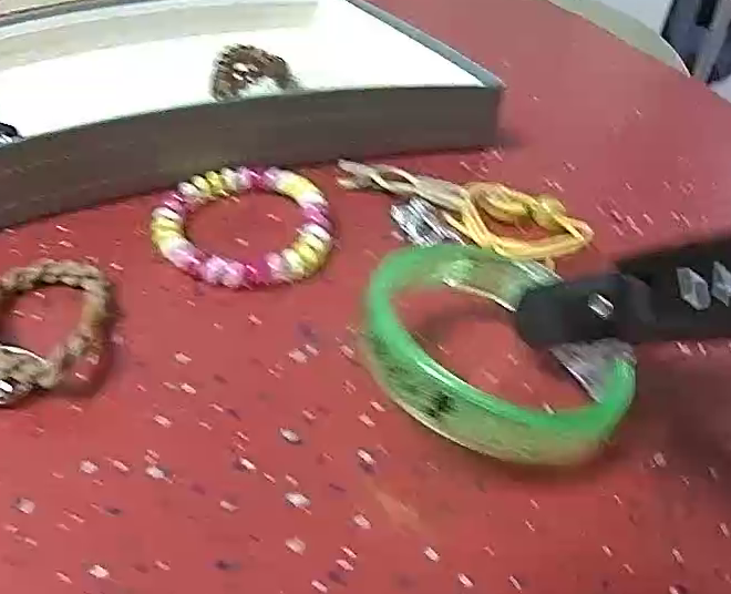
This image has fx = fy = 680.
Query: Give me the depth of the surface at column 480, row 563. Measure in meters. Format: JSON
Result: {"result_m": 0.156}
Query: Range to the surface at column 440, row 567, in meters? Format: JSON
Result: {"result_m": 0.154}
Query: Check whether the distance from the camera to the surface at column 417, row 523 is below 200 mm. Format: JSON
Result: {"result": true}
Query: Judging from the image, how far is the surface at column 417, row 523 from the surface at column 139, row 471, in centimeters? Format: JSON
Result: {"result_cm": 7.3}
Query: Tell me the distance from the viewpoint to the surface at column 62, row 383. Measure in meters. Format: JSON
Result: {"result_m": 0.186}
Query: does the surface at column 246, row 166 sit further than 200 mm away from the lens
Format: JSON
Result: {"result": true}
